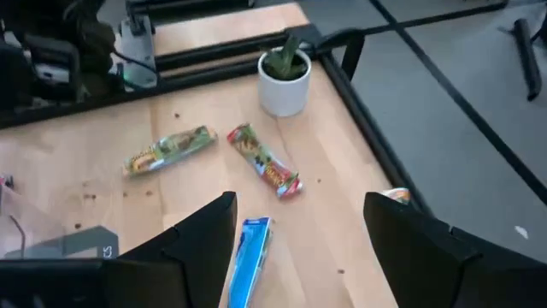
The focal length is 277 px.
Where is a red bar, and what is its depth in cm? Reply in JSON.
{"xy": [262, 160], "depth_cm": 36.9}
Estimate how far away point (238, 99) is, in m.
0.452
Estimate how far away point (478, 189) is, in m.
1.296
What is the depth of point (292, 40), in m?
0.394
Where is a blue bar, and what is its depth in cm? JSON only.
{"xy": [248, 258], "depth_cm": 30.3}
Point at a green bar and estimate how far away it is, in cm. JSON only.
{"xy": [168, 149], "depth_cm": 37.7}
